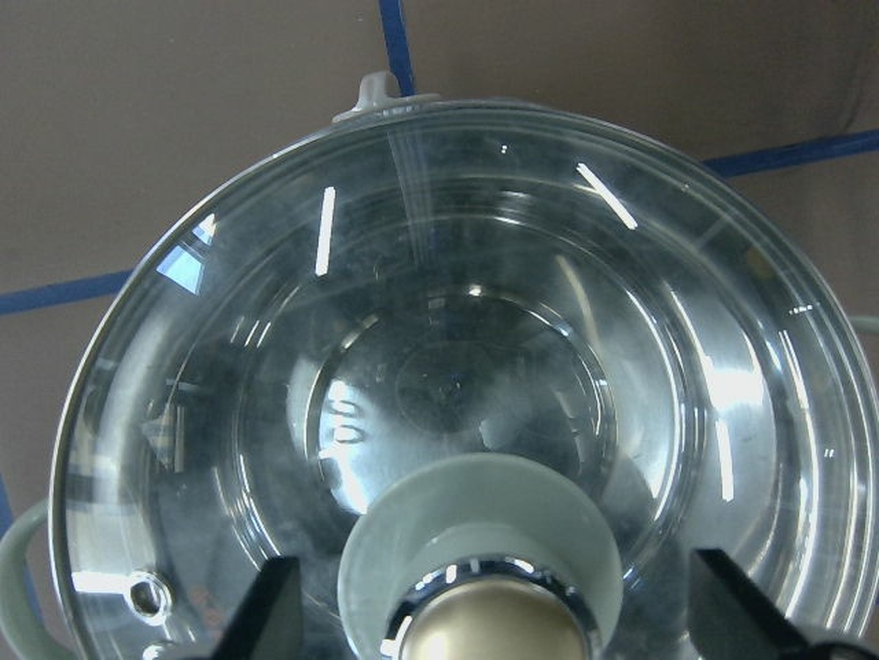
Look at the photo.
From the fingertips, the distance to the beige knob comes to 3.5 centimeters.
